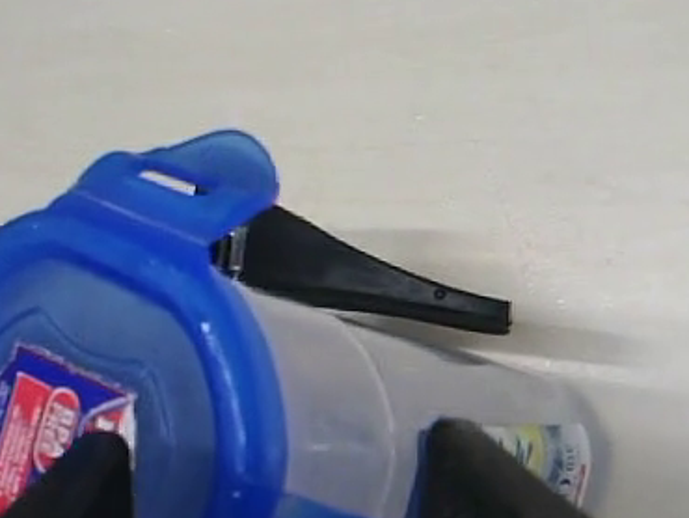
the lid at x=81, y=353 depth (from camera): 13.4 cm
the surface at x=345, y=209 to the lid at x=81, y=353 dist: 20.6 cm
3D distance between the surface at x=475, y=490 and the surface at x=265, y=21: 30.4 cm
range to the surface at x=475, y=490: 9.7 cm
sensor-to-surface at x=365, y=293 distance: 25.0 cm
